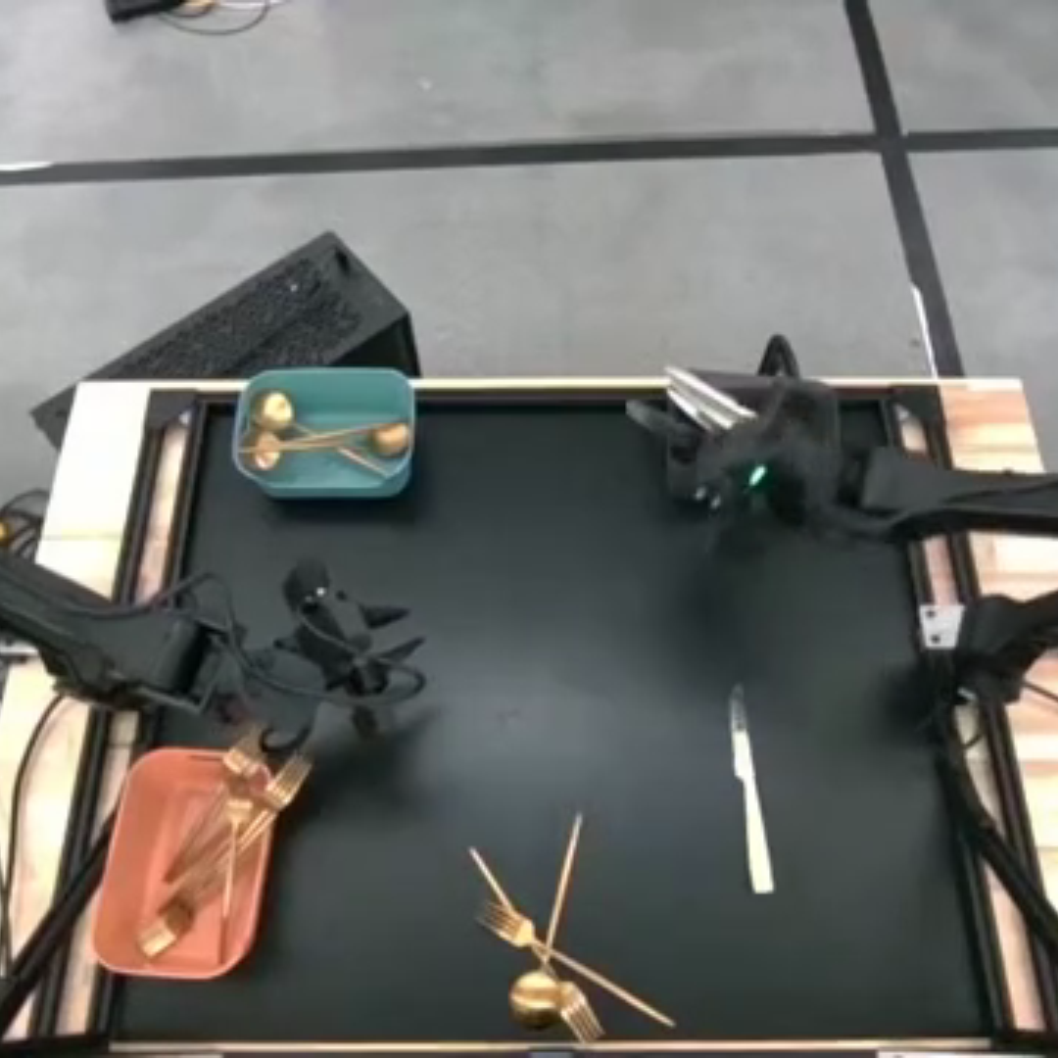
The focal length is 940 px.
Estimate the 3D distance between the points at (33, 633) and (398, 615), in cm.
32.8
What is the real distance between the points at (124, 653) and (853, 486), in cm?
60.9
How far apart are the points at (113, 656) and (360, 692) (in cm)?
21.9
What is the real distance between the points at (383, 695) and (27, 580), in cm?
30.6
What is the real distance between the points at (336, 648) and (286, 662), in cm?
6.6
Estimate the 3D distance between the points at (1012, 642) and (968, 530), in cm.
19.7
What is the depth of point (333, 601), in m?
0.82
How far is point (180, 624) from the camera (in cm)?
78.0
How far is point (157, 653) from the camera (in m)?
0.77
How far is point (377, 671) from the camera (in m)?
0.87
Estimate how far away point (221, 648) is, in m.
0.78
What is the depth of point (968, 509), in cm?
72.4
